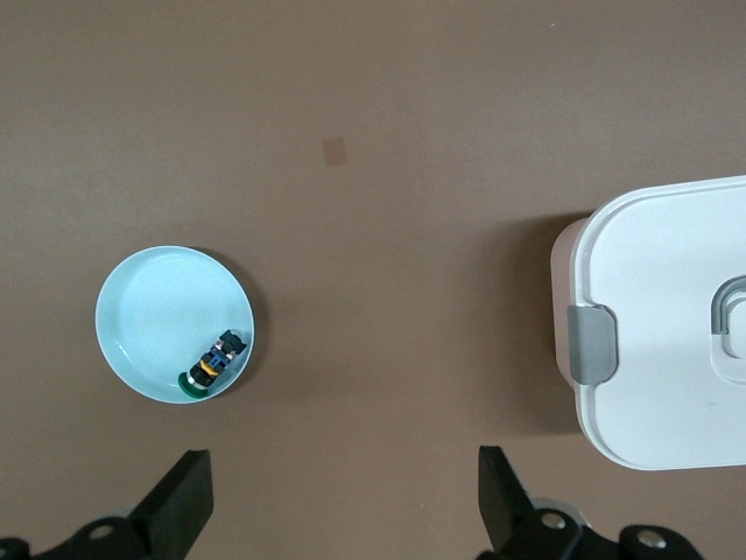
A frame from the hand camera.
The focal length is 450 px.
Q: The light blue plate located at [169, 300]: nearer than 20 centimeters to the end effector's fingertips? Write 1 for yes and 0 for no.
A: 0
